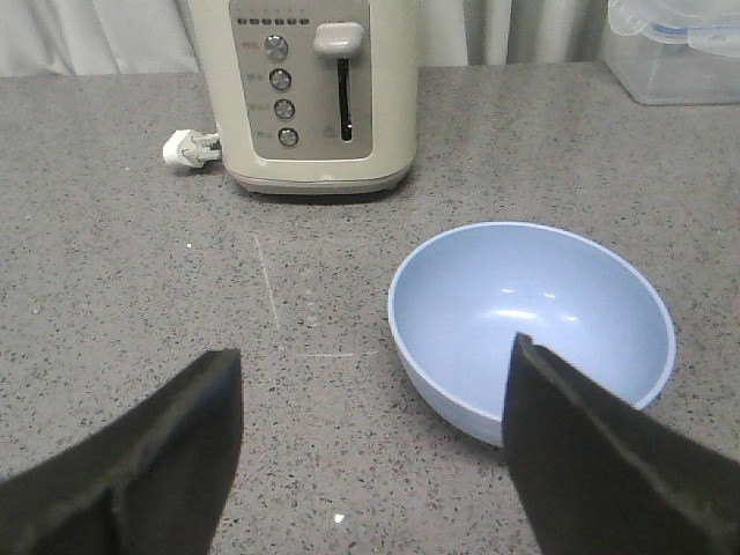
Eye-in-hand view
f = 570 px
Of the two, point (679,190) and point (127,304), the farther is point (679,190).
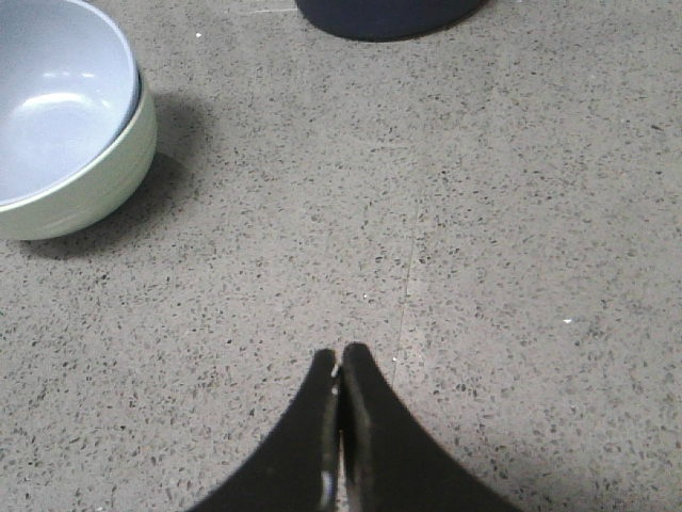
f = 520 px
Of the two, point (181,251) and point (278,371), the farther is point (181,251).
